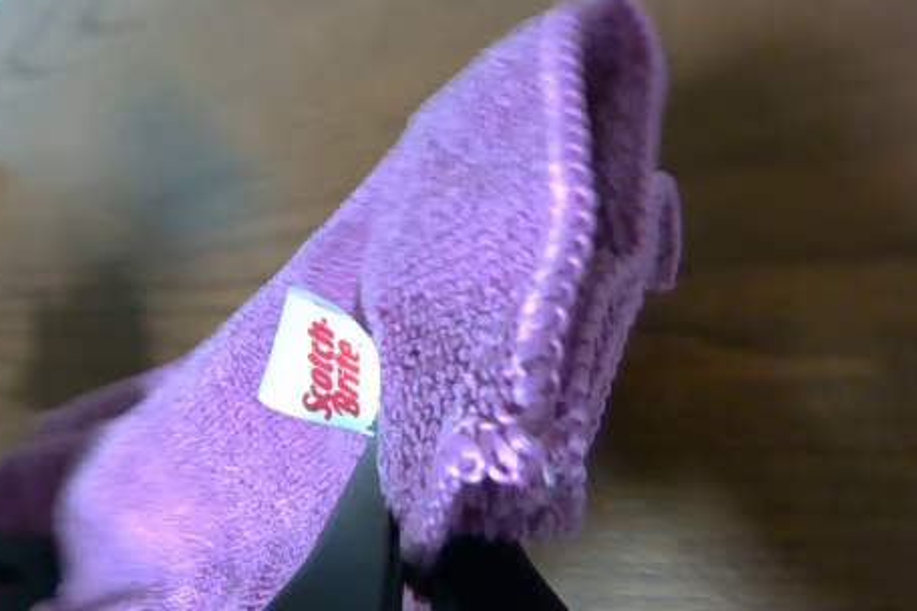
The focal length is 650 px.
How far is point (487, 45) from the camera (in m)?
0.205
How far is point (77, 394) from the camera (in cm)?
26.6
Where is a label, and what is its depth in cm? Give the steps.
Position in the image: (320, 386)
Endpoints: (313, 420), (344, 312)
Apparent span = √((344 − 313)² + (420 − 312)²) = 112 px
Real span ≈ 2.7 cm
Distance = focal length × real span ÷ apparent span = 650 × 2.7 ÷ 112 = 15.7 cm
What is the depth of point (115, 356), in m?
0.260
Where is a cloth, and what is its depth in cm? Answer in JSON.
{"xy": [216, 511], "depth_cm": 18.3}
